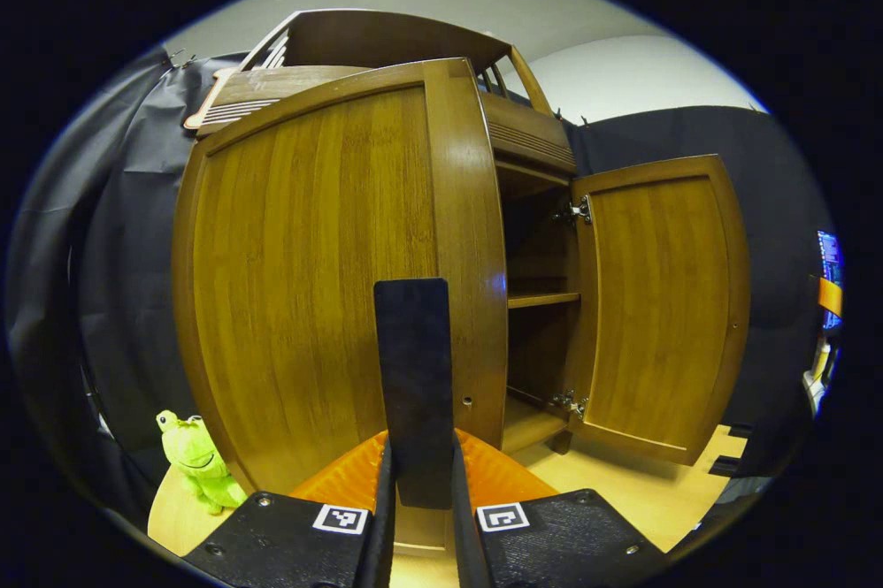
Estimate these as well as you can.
Operator: Ignore everything else; how wide is the vertical black handle?
Robot: 2.8 centimetres
Operator: If I'm looking through this camera, how far away is the vertical black handle?
Robot: 10.9 centimetres
